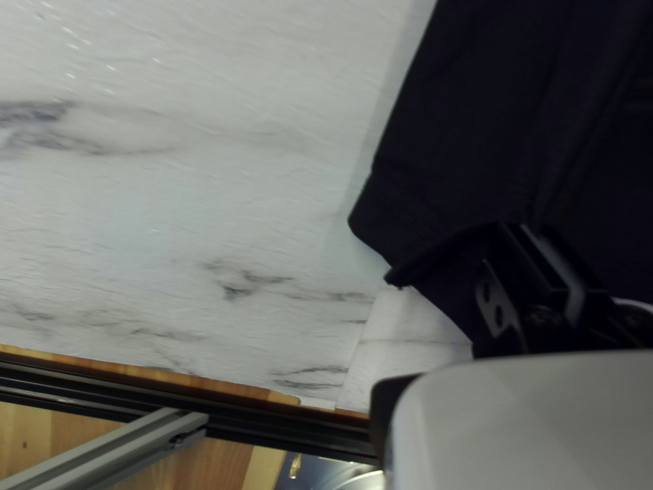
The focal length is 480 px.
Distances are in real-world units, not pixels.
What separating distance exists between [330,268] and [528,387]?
0.189m

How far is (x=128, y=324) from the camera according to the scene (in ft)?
0.906

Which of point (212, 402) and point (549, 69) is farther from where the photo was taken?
point (212, 402)

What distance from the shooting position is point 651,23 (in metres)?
0.200

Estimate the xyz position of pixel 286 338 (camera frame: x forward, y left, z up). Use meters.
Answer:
(0.282, 0.024, -0.055)

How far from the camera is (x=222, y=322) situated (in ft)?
0.907

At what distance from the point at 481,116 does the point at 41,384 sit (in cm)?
29.0

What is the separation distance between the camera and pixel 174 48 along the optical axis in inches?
8.30

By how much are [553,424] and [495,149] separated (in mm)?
178

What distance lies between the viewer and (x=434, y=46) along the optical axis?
0.691 feet

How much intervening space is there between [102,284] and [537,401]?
247 mm

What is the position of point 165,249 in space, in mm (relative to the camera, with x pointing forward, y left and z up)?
(255, 86, -3)

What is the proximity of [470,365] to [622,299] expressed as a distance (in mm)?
241

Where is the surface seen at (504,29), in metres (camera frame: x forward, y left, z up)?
(0.207, -0.077, 0.093)

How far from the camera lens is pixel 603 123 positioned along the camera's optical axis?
0.214 meters

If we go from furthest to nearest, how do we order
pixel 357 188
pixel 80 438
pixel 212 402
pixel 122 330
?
1. pixel 80 438
2. pixel 212 402
3. pixel 122 330
4. pixel 357 188

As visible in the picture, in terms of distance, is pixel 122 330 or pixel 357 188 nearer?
pixel 357 188

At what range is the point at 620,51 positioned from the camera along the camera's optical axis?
0.195 metres

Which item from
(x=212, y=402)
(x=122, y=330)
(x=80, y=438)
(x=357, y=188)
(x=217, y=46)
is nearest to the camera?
(x=217, y=46)

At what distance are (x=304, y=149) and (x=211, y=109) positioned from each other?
0.047 meters

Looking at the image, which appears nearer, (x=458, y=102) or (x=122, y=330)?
(x=458, y=102)

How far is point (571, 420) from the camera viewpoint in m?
0.068

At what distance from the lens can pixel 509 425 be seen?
2.70 inches
